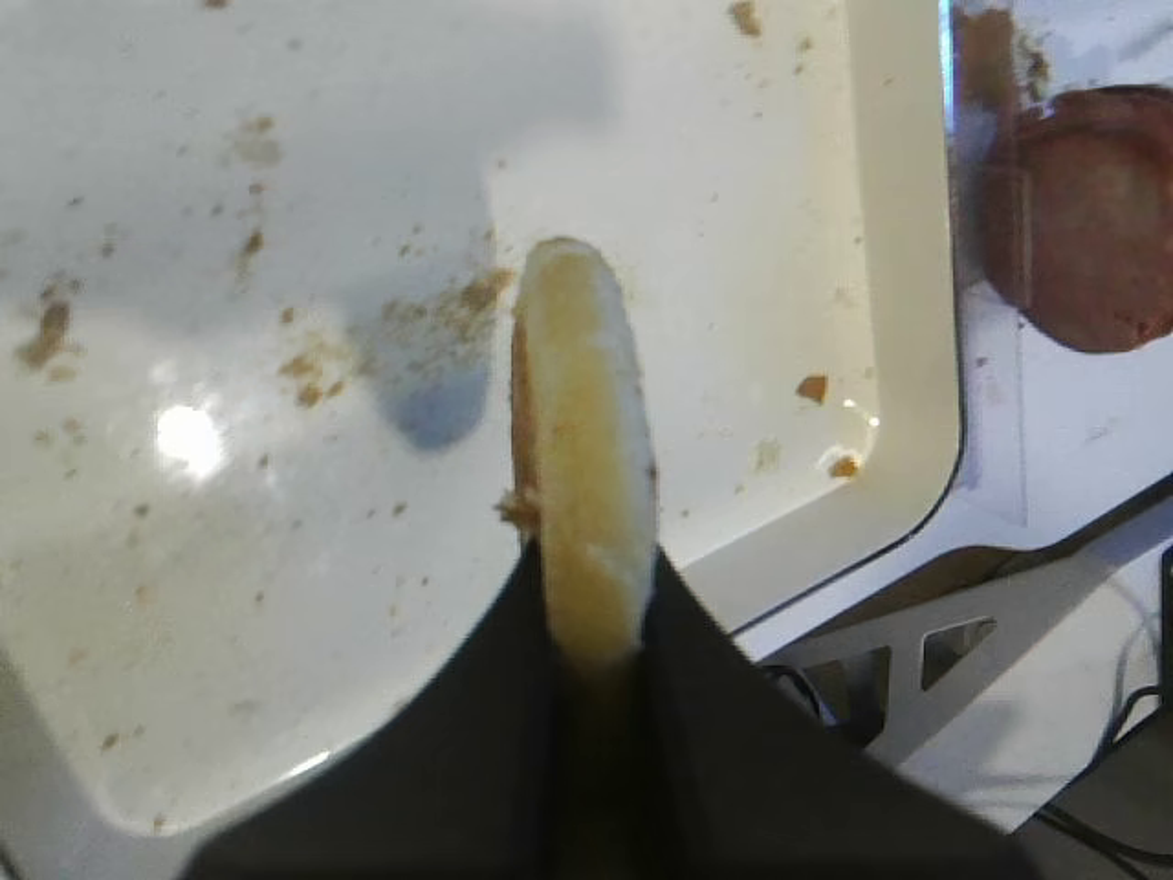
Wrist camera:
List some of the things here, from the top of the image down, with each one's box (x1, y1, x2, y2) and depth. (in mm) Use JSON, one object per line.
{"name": "white plastic tray", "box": [0, 0, 959, 880], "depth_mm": 202}
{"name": "reddish brown round object", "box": [981, 86, 1173, 352], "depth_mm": 235}

